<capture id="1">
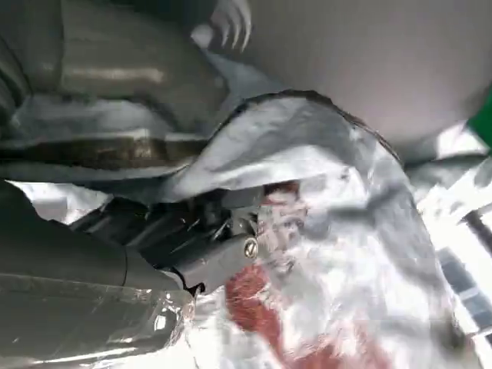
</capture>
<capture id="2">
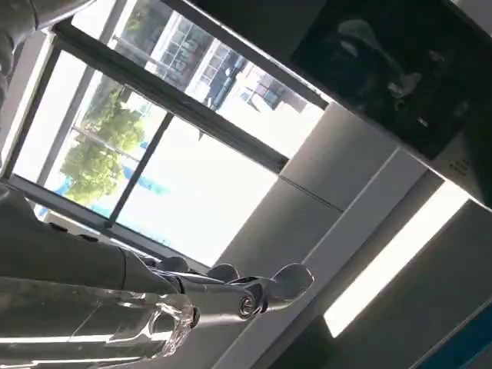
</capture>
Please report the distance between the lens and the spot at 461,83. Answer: 38.1cm from the camera.
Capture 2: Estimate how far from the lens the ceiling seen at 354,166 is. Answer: It's about 225.7cm away.
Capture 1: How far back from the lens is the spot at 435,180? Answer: Close to 37.5cm.
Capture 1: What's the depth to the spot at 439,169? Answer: Depth: 37.8cm.
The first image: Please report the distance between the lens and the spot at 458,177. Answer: Around 38.6cm.
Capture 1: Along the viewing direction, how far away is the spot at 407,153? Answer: About 36.4cm.
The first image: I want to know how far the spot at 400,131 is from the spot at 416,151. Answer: 6.5cm
